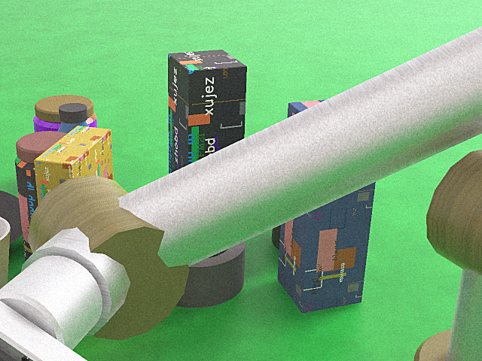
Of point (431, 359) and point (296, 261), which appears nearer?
point (431, 359)

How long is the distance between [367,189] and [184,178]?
219mm

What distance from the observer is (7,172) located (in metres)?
1.037

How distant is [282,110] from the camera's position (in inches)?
51.72

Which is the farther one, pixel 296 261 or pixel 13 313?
pixel 296 261

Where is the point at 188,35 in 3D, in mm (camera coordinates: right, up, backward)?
(-127, 351, -1796)

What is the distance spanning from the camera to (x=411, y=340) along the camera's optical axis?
714 millimetres

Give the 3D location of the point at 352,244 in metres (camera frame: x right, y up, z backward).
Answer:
(0.111, -0.064, -0.734)

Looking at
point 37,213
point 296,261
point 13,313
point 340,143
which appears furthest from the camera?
point 296,261

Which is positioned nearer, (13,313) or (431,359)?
(13,313)

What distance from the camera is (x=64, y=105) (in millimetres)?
803

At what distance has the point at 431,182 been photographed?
3.455ft

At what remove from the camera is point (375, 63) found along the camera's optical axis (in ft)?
5.316

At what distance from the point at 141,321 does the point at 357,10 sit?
1712 mm

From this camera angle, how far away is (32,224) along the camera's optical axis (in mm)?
610

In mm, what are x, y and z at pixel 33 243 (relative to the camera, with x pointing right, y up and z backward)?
(-170, -52, -608)

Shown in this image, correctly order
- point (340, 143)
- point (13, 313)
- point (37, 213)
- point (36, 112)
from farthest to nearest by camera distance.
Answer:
point (36, 112) > point (37, 213) > point (340, 143) > point (13, 313)

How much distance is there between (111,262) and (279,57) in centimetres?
116.2

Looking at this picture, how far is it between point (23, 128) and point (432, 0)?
1.547 metres

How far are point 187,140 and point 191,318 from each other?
19.3 centimetres

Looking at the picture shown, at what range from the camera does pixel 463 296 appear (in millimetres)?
586

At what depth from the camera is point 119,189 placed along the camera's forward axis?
619mm

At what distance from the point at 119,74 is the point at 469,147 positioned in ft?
2.293
